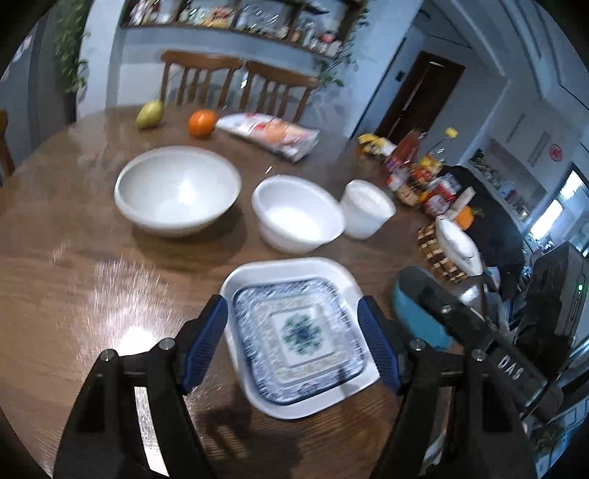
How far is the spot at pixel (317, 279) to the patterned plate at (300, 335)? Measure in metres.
Approximately 0.069 metres.
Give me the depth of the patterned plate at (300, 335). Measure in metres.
About 0.201 metres from the camera.
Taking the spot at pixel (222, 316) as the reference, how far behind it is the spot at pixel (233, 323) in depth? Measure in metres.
My estimate is 0.081 metres.
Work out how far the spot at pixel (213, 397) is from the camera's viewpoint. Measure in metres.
0.139 metres, roughly.
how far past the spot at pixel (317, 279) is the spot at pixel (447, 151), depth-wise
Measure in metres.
About 1.922 metres.
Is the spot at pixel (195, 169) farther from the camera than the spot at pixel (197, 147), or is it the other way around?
It's the spot at pixel (197, 147).
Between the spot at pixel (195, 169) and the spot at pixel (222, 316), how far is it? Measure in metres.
Looks like 0.220 metres.
